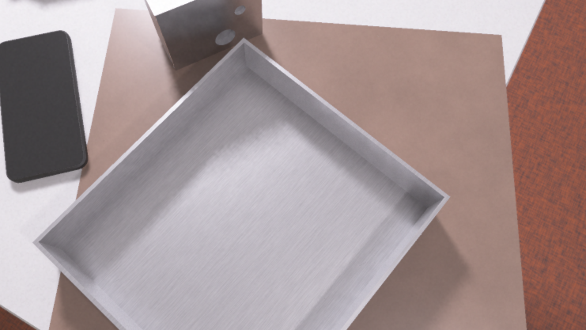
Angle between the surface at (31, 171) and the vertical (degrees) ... 89
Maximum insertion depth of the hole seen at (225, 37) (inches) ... 0.3
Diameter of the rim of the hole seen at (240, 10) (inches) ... 0.4
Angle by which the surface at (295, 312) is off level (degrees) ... 0
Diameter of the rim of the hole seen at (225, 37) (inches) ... 0.9
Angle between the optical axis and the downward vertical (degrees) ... 19
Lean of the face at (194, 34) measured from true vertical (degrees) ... 0
